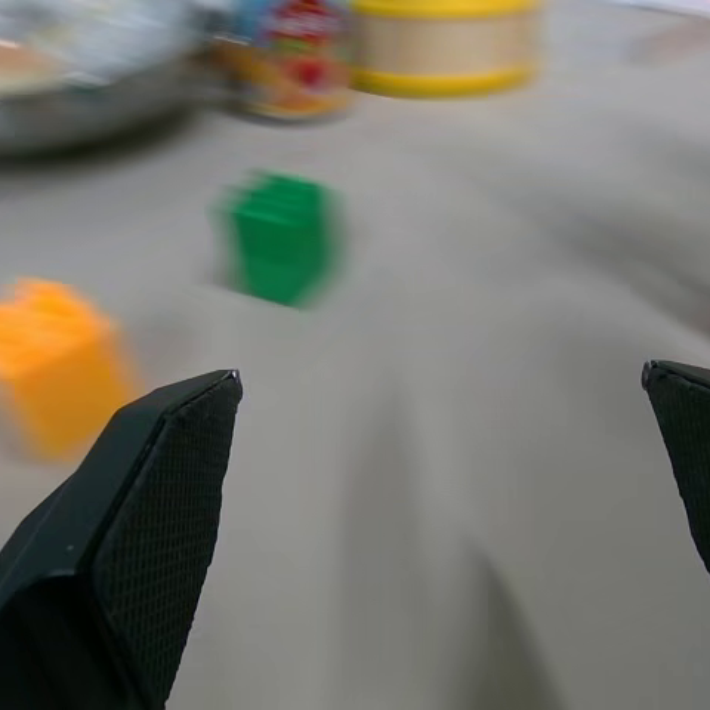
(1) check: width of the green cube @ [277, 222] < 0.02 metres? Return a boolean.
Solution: false
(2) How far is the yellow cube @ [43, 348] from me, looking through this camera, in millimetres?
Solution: 152 millimetres
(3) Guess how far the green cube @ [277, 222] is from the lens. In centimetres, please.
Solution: 20.2 centimetres
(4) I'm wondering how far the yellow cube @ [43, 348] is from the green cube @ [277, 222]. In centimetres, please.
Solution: 8.4 centimetres
